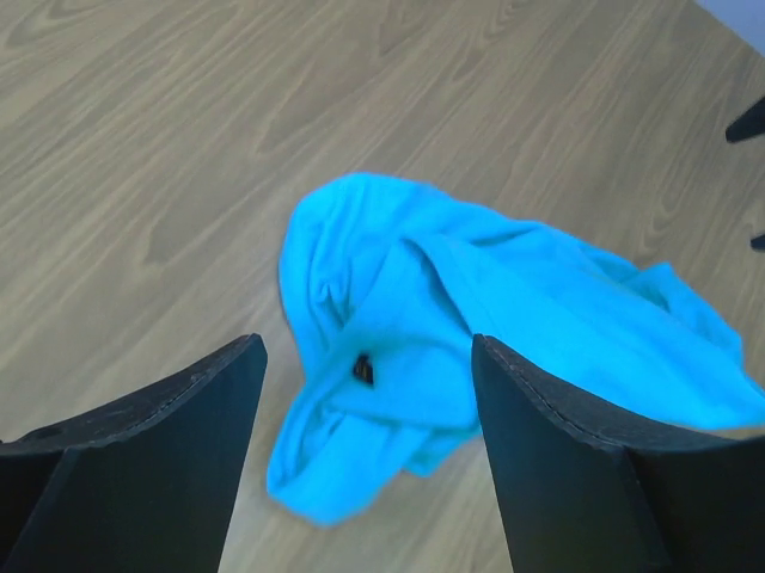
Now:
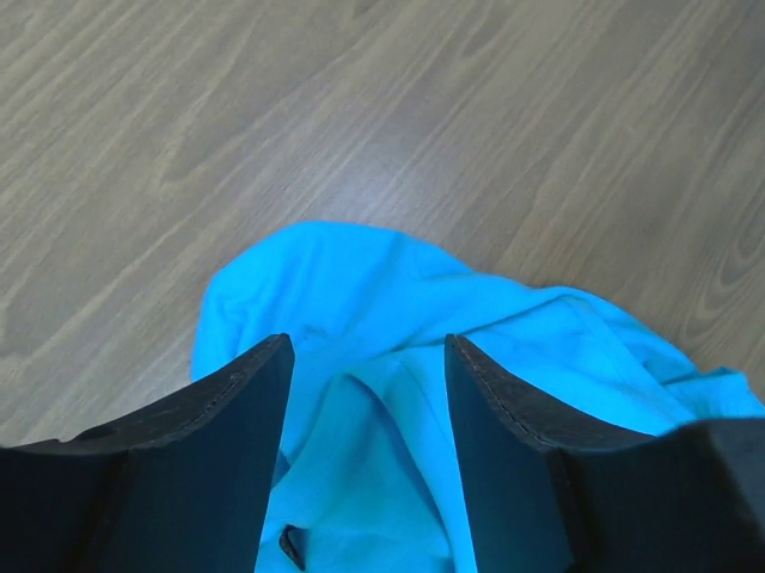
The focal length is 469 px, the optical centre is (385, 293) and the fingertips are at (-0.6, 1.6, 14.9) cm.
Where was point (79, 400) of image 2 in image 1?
[197, 296]
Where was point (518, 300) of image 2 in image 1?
[507, 225]
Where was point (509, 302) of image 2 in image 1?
[501, 226]
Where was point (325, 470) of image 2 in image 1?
[387, 304]
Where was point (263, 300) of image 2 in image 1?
[333, 216]
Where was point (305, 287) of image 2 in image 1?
[361, 210]
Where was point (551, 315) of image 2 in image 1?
[532, 237]
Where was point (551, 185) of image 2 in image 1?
[522, 161]
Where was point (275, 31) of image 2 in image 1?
[328, 63]
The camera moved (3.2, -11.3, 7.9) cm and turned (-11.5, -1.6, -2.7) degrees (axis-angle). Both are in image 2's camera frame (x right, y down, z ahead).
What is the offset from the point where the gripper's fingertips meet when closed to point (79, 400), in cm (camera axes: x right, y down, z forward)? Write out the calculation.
Match in image 1: (197, 296)
Lens distortion: small
Corrected for the turn = (197, 296) rotated by (11.5, 1.6, 2.7) degrees = (211, 192)
Shift in y = 192 − 400 = -208 px
Pixels from centre = 192 − 293 = -101 px
Depth = (focal length × move down − pixels from centre × move ahead) ÷ shift = (469 × (-11.3) − (-101) × 7.9) ÷ (-208) = (-5299.7 − (-797.9)) ÷ (-208) = -4501.8 ÷ (-208) = 21.6 cm
Right of the camera ≈ -14.3 cm
Down from the camera ≈ 5.0 cm
From the fingertips = (right, down, depth) − fingertips = (-14.3, 5.0, 21.6) − (-0.6, 1.6, 14.9) = (-13.7, 3.4, 6.7) cm
Would closing now pinch that exact spot? no
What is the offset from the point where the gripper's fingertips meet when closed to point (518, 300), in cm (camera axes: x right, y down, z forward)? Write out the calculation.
Match in image 1: (507, 225)
Lens distortion: small
Corrected for the turn = (507, 225) rotated by (11.5, 1.6, 2.7) degrees = (533, 130)
Shift in y = 130 − 300 = -170 px
Pixels from centre = 130 − 293 = -163 px
Depth = (focal length × move down − pixels from centre × move ahead) ÷ shift = (469 × (-11.3) − (-163) × 7.9) ÷ (-170) = (-5299.7 − (-1287.7)) ÷ (-170) = -4012 ÷ (-170) = 23.6 cm
Right of the camera = (x − centre x) × depth ÷ focal length = (518 − 385) × 23.6 ÷ 469 = 6.7 cm
Down from the camera = (y − centre y) × depth ÷ focal length = (300 − 293) × 23.6 ÷ 469 = 0.4 cm
From the fingertips = (right, down, depth) − fingertips = (6.7, 0.4, 23.6) − (-0.6, 1.6, 14.9) = (7.3, -1.2, 8.7) cm
Would closing now pinch that exact spot? no
